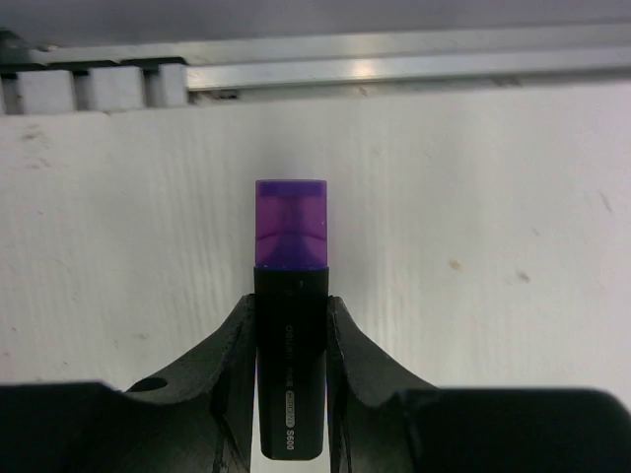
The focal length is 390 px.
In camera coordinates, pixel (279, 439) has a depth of five inches.
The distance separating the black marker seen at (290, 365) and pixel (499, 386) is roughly four inches.
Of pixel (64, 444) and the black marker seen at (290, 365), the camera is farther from the black marker seen at (290, 365).
